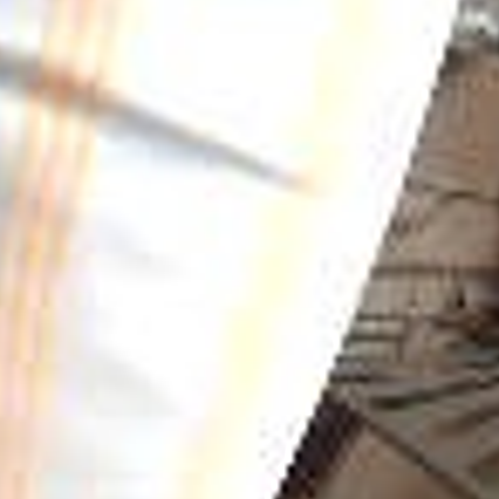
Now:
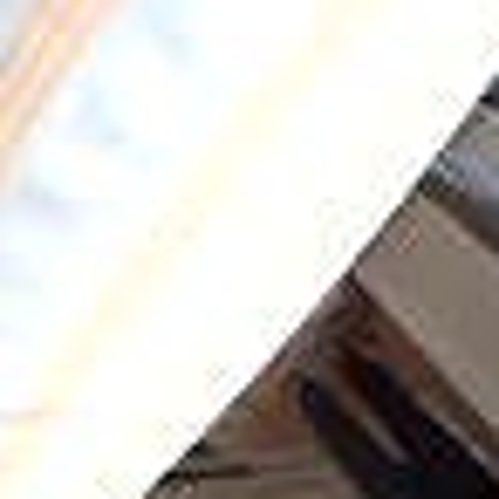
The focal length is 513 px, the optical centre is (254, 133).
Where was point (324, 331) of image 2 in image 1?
[494, 274]
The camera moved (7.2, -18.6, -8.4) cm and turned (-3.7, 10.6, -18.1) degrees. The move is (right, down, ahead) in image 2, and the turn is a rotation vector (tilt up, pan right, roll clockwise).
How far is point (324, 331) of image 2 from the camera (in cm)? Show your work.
In image 1: (494, 274)
Lens distortion: too large to triangulate
Depth: about 183.7 cm
